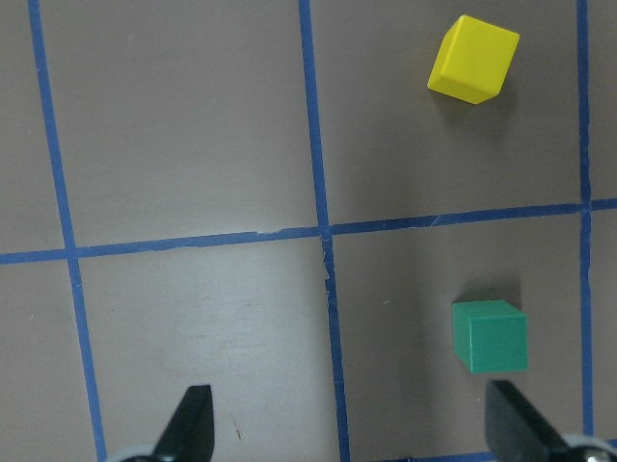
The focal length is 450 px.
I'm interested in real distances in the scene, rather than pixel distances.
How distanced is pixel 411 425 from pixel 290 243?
0.215 meters

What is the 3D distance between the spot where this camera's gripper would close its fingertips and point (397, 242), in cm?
26.8

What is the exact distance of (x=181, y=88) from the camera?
40.0 cm

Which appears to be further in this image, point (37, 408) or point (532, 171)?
point (37, 408)

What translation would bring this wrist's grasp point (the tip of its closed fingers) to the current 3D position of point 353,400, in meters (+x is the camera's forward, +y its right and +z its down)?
(0.273, 0.028, 0.106)

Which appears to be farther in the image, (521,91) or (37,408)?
(37,408)

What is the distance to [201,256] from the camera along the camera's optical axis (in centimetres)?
41.8

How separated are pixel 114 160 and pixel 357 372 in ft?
0.988

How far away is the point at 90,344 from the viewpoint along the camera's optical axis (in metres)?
0.428

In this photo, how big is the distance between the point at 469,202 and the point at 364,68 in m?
0.153

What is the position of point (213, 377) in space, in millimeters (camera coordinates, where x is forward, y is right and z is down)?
(432, -94, 140)

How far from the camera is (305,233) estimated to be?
415 mm

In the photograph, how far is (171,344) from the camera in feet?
1.404

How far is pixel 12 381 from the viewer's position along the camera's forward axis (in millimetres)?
433

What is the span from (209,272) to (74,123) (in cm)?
18.2

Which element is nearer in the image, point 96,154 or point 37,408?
point 96,154

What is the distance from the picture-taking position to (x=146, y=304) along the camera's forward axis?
1.389ft

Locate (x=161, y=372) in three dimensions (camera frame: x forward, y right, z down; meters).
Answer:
(0.431, -0.144, 0.135)

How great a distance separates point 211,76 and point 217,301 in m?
0.206

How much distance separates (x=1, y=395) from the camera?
1.425 feet

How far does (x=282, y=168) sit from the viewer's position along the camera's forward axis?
1.338 ft

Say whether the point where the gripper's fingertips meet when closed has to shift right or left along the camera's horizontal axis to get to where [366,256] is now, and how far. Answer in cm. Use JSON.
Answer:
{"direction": "right", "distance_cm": 4.0}

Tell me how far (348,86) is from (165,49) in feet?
0.543

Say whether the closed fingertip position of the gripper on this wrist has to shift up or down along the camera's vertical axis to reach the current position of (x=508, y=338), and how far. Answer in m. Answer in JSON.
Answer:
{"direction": "down", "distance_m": 0.031}

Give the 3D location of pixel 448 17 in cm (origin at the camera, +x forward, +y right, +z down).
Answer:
(39.2, 12.1, -18.9)
